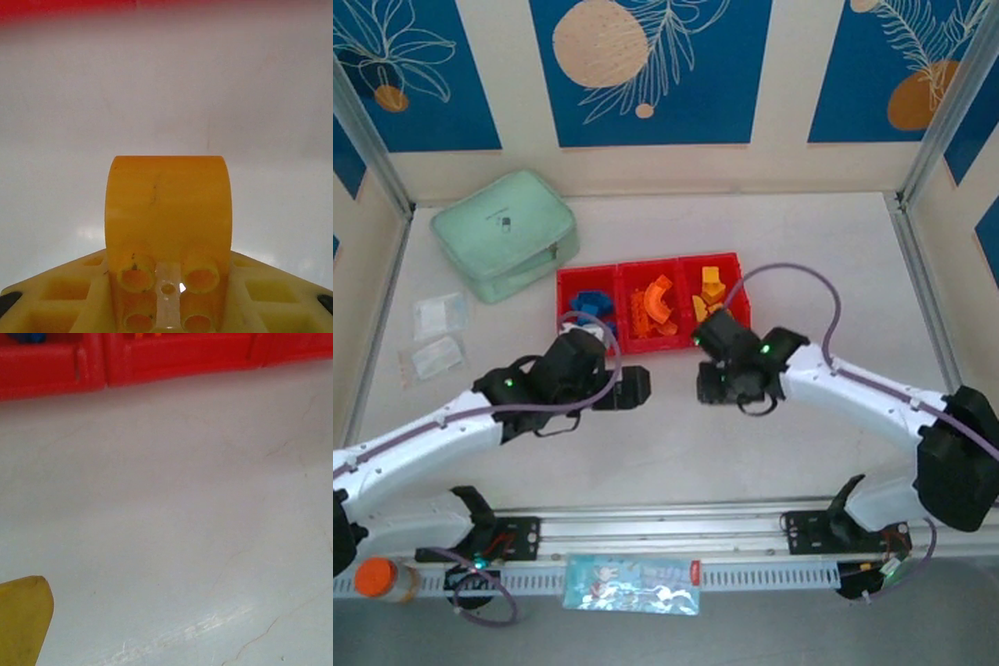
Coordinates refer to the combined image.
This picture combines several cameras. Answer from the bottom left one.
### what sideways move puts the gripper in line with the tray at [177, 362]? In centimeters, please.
1.8 cm left

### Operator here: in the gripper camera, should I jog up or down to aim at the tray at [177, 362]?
Up

